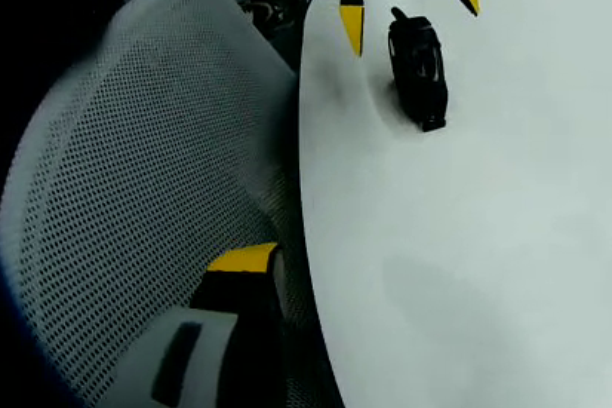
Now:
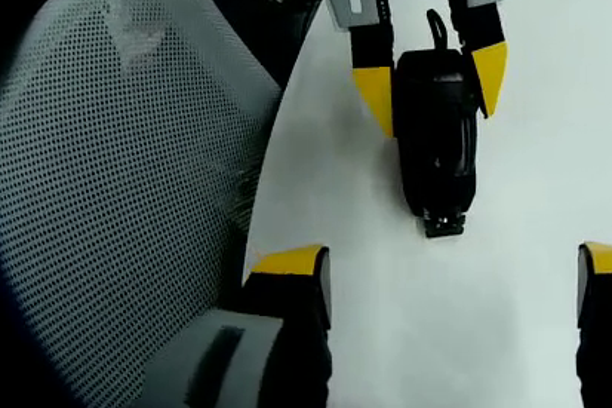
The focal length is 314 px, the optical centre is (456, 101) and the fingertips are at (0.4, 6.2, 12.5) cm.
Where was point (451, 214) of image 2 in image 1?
[435, 113]
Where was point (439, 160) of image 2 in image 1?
[423, 70]
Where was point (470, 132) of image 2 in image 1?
[440, 57]
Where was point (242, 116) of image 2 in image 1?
[271, 95]
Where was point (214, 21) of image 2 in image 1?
[244, 28]
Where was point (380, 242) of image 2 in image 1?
[389, 146]
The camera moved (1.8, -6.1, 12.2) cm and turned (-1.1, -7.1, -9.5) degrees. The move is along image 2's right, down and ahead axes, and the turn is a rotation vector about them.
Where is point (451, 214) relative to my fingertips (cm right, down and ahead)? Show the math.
In image 1: (435, 113)
Lens distortion: small
Corrected for the turn = (435, 113) rotated by (1.1, 7.1, 9.5) degrees = (473, 107)
Parallax in y = 107 - 214 = -107 px
Pixels from centre = 107 - 101 = 6 px
Depth = (focal length · move down - pixels from centre · move ahead) / parallax = (314 · (-6.1) - 6 · 12.2) / (-107) = (-1915.4 - 73.2) / (-107) = -1988.6 / (-107) = 18.6 cm
Right of the camera ≈ -0.3 cm
Down from the camera ≈ 7.0 cm
Offset = (right, down, depth) - fingertips = (-0.3, 7.0, 18.6) - (0.4, 6.2, 12.5) = (-0.7, 0.8, 6.1) cm
Between the fingers? no
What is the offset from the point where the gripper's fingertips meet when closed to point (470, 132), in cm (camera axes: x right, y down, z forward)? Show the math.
In image 1: (440, 57)
Lens distortion: small
Corrected for the turn = (440, 57) rotated by (1.1, 7.1, 9.5) degrees = (487, 52)
Parallax in y = 52 - 132 = -80 px
Pixels from centre = 52 - 101 = -49 px
Depth = (focal length · move down - pixels from centre · move ahead) / parallax = (314 · (-6.1) - (-49) · 12.2) / (-80) = (-1915.4 - (-597.8)) / (-80) = -1317.6 / (-80) = 16.5 cm
Right of the camera = (x - centre x) · depth / focal length = (470 - 456) · 16.5 / 314 = 0.7 cm
Down from the camera = (y - centre y) · depth / focal length = (132 - 101) · 16.5 / 314 = 1.6 cm
Offset = (right, down, depth) - fingertips = (0.7, 1.6, 16.5) - (0.4, 6.2, 12.5) = (0.3, -4.6, 4.0) cm
Between the fingers? no
